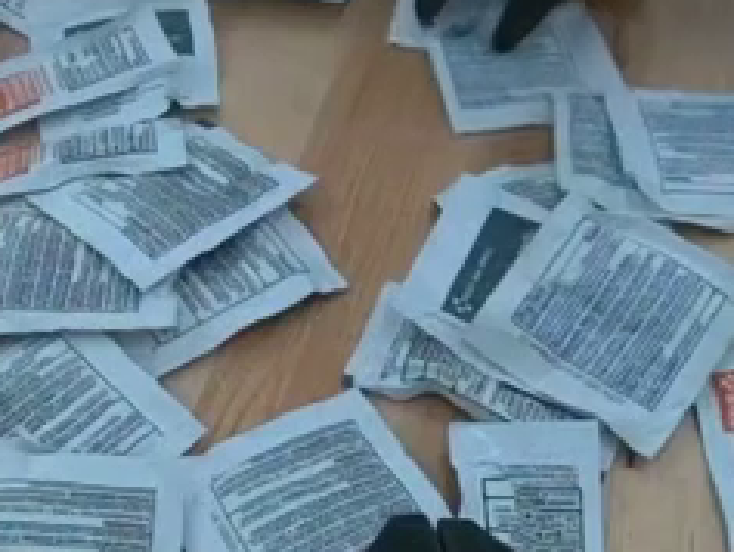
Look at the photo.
The range from the camera to the surface at (357, 324) is 0.232 metres.
Of the surface at (630, 221) and the surface at (723, 51), the one nearer the lens is the surface at (630, 221).
The photo places the surface at (568, 255) at a depth of 0.229 metres.
The surface at (168, 283) is at a depth of 0.232 metres.
The camera sees the surface at (552, 94) at a depth of 0.284 metres.
